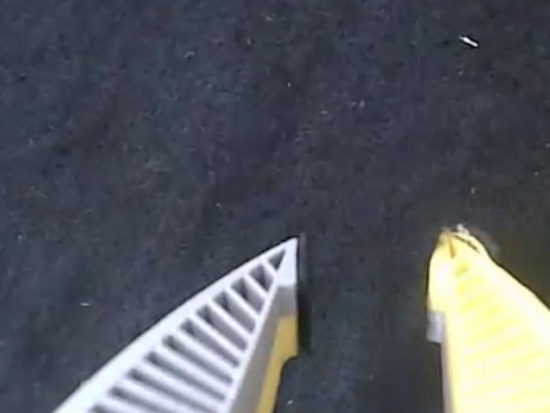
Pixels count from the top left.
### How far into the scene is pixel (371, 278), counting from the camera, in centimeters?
about 15.1 cm

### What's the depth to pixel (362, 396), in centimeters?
about 14.6 cm

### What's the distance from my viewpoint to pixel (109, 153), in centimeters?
about 17.0 cm

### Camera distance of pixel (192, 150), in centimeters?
about 16.6 cm

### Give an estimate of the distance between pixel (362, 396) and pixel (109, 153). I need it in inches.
about 3.1 in

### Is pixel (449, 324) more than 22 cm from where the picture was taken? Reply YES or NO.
NO

